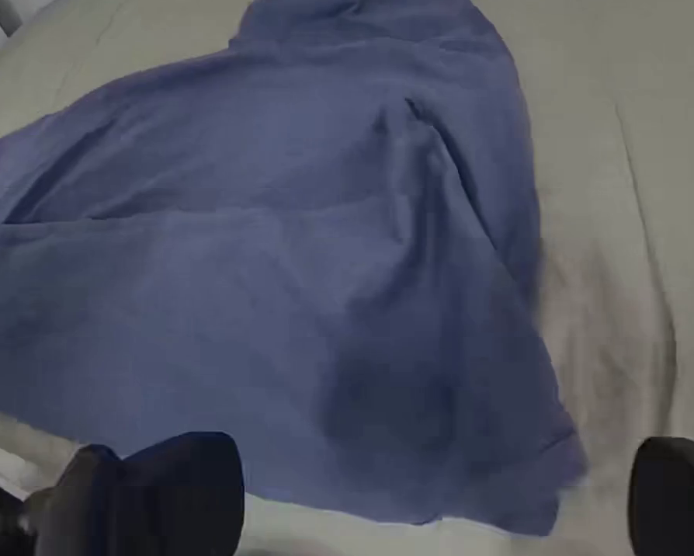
> What depth would a depth sensor at the camera report for point <574, 527>?
About 0.140 metres
> What depth would a depth sensor at the camera report for point <438, 181>?
About 0.206 metres
> What depth would a depth sensor at the camera report for point <182, 46>?
About 0.407 metres
